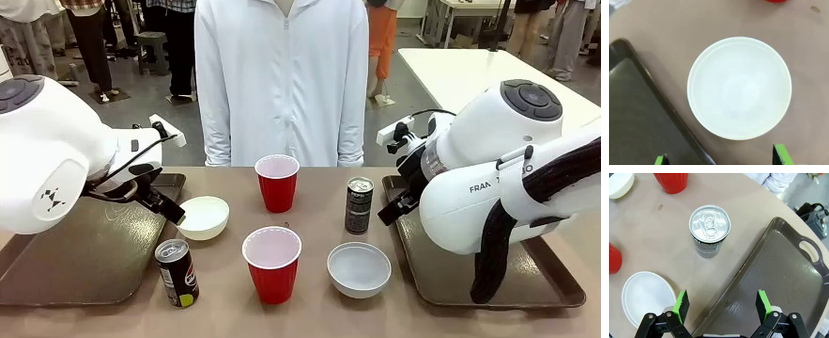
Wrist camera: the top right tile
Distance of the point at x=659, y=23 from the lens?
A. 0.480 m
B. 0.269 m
B.

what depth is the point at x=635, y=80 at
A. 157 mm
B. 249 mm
B.

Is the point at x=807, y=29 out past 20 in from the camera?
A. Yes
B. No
B.

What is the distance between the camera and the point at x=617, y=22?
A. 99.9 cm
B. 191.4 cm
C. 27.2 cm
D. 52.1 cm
C.

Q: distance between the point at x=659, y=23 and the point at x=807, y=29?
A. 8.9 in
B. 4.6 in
A.

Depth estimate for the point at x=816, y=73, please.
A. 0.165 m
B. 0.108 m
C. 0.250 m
C.

